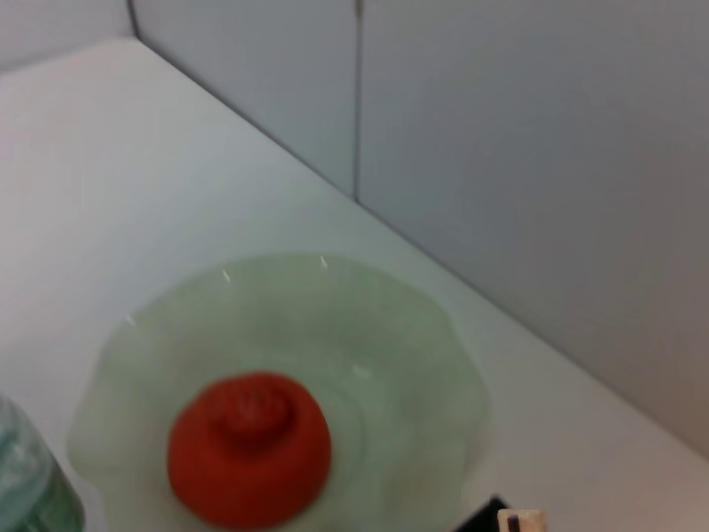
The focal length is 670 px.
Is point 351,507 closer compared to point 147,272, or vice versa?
point 351,507

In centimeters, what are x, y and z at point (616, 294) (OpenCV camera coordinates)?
(14.9, 1.6, 39.7)

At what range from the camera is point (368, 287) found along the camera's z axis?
0.434 m

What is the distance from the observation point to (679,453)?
16.06 inches

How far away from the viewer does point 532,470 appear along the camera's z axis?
39.8 cm

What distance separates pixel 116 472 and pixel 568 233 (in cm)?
28.4

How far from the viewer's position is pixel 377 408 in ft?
1.367

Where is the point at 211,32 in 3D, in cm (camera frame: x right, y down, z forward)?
(-14.3, -22.2, 63.8)

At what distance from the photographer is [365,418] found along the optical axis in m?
0.412

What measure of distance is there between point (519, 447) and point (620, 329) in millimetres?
94

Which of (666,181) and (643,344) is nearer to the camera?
(666,181)

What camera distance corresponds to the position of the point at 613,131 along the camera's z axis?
34.2 centimetres

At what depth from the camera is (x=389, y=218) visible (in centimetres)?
54.6

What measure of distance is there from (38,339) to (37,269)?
0.071m

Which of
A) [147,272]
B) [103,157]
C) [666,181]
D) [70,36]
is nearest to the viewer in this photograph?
[666,181]

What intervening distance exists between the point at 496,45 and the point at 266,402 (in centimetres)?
23.1

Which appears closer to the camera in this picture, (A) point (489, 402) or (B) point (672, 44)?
(B) point (672, 44)

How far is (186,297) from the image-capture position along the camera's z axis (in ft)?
1.357

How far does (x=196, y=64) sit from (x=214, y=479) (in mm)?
490

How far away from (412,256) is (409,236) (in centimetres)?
2.0

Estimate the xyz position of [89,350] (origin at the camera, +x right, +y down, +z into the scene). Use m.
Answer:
(-0.183, 0.056, 0.453)

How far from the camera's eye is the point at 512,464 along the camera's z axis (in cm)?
40.0

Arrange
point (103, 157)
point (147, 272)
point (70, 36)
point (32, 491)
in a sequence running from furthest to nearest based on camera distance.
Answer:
1. point (70, 36)
2. point (103, 157)
3. point (147, 272)
4. point (32, 491)
